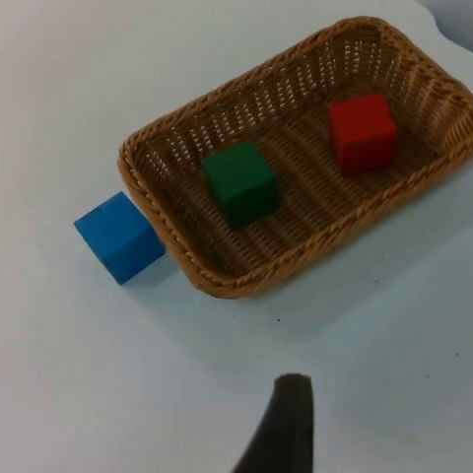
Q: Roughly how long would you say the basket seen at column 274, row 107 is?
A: 29.4 centimetres.
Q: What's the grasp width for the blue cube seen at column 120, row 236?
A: 5.1 centimetres.
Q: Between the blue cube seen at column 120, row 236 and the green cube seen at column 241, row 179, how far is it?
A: 11.2 centimetres.
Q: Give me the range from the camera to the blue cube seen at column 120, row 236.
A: 50.1 centimetres.
